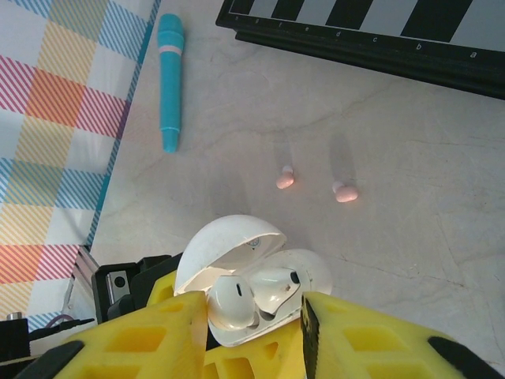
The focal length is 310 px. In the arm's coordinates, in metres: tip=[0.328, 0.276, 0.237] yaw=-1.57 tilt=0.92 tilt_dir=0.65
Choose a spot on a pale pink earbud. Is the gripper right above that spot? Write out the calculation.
Pale pink earbud: at (346, 193)
Spot straight below the gripper: (265, 305)
Gap right in the picture: about -0.052 m, after correcting for the viewing angle (in raw pixels, the point is right of the landing spot)
Gap up in the picture: about 0.077 m
Picture right, in the arm's axes = (cos(yaw), sin(yaw)) = (cos(-1.57), sin(-1.57)) = (0.001, -1.000)
Picture up, in the arm's axes = (-sin(yaw), cos(yaw)) = (1.000, 0.001)
Move = gap right * picture right + gap up * picture up = -0.052 * (0.001, -1.000) + 0.077 * (1.000, 0.001) = (0.077, 0.052) m
Goal = tip + move = (0.328, 0.276) + (0.077, 0.052) = (0.405, 0.328) m
Distance to move = sqrt(0.077^2 + 0.052^2) = 0.093 m
Lined up (within 0.02 m)? 0.093 >= 0.02, so no
